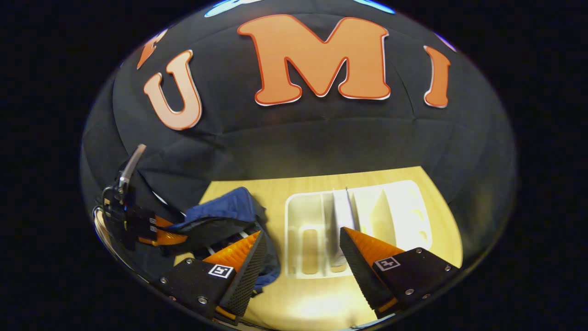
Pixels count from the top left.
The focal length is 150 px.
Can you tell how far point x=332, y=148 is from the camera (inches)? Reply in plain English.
Relative to the camera, point x=332, y=148 sits at a depth of 18.5 inches.

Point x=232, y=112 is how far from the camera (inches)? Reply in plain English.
From the viewpoint of this photo, point x=232, y=112 is 13.7 inches away.

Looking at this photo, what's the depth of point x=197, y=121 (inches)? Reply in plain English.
Point x=197, y=121 is at a depth of 14.0 inches.

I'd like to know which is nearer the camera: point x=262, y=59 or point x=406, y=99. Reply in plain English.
In the comparison between point x=262, y=59 and point x=406, y=99, the closer to the camera is point x=262, y=59.

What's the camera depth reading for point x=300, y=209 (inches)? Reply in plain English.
Point x=300, y=209 has a depth from the camera of 14.6 inches.

